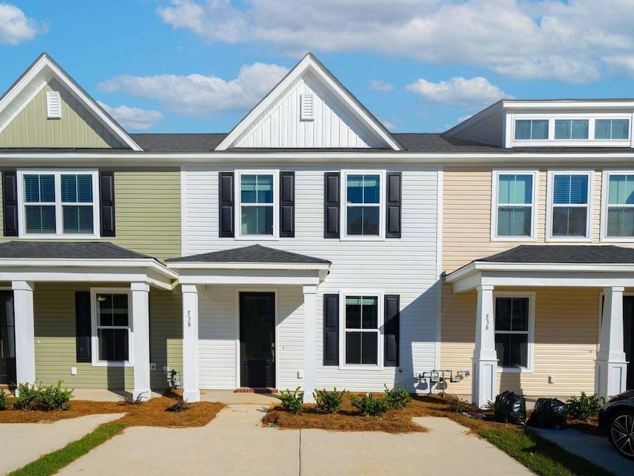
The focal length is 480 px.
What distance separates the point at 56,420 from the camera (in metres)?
9.79

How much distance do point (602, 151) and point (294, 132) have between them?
25.3 ft

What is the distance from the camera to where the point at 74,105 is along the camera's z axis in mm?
12693

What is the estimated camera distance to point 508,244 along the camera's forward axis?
12240mm

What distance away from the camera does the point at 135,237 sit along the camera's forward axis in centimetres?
1255

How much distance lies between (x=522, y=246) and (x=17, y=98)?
13562mm

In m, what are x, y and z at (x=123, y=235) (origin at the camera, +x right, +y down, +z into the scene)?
(-5.05, -0.06, 12.54)

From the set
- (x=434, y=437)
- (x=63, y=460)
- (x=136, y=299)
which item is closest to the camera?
(x=63, y=460)

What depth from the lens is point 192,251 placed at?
41.1ft

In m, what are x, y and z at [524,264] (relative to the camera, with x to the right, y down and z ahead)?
(4.49, 0.56, 10.37)

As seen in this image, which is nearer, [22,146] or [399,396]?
[399,396]

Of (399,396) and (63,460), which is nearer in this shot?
(63,460)

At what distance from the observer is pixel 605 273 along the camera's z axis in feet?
34.2

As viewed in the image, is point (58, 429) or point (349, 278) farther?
point (349, 278)

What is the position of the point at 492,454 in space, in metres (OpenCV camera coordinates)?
(2.98, 3.67, 8.17)

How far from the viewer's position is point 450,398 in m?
11.6

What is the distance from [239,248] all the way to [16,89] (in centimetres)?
707

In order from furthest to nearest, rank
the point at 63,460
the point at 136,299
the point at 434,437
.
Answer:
the point at 136,299
the point at 434,437
the point at 63,460

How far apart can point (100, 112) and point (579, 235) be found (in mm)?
12702

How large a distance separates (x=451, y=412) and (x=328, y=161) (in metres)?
6.55

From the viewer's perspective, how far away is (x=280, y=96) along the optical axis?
40.6 ft

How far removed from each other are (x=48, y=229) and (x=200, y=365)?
17.4 feet

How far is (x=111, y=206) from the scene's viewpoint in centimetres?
1246
